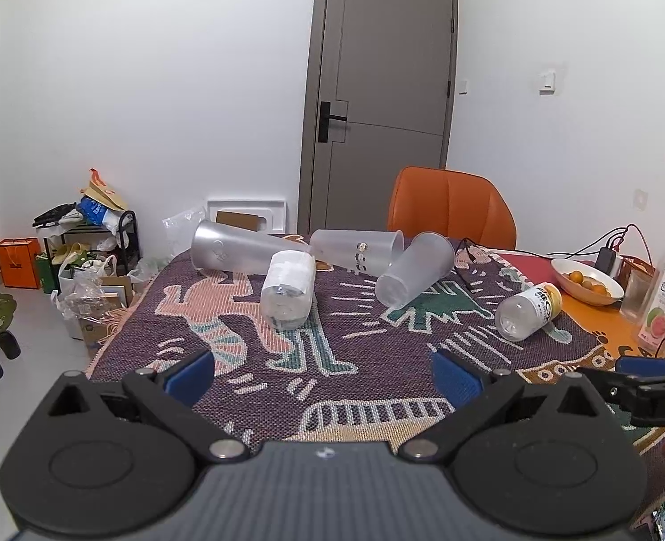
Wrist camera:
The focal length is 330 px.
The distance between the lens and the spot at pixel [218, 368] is 1.0 feet.
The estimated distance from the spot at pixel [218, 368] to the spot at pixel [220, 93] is 5.5 feet.
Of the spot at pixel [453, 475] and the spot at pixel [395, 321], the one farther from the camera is the spot at pixel [395, 321].
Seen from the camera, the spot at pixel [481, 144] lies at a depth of 4.8 feet.
